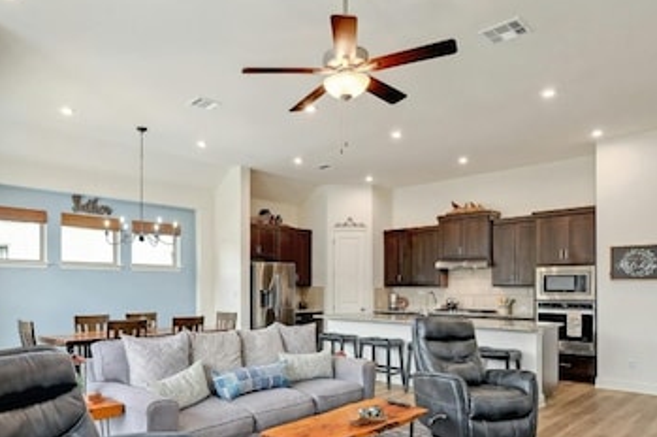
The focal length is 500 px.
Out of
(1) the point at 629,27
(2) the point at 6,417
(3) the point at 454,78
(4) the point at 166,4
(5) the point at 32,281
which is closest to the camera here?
(2) the point at 6,417

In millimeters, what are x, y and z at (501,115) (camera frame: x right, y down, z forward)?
(1852, -1078, 6033)

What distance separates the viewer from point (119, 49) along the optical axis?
411 centimetres

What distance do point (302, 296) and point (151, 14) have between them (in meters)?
6.76

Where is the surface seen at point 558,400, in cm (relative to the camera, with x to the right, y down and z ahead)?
(259, 211, 589)

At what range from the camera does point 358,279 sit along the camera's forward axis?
928 cm

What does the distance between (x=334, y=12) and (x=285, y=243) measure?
583 cm

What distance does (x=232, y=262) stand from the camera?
7847mm

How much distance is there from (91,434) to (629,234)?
6623mm

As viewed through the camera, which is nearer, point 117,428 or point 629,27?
point 117,428

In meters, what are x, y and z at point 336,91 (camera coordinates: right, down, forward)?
(0.02, -0.76, 3.27)

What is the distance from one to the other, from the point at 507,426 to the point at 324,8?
3.44 metres

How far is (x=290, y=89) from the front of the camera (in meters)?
5.03

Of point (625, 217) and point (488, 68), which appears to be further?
point (625, 217)

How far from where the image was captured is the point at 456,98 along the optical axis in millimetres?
5463

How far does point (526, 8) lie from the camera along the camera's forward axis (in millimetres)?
3821

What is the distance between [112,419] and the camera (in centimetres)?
298

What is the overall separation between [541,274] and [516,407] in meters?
4.14

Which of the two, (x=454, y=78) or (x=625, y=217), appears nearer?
(x=454, y=78)

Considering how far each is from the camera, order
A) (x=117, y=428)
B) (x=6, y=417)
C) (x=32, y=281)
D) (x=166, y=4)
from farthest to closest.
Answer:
(x=32, y=281) > (x=166, y=4) > (x=117, y=428) > (x=6, y=417)

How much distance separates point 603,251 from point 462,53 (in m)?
3.85

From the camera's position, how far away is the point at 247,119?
5828 millimetres

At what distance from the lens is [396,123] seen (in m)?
6.20
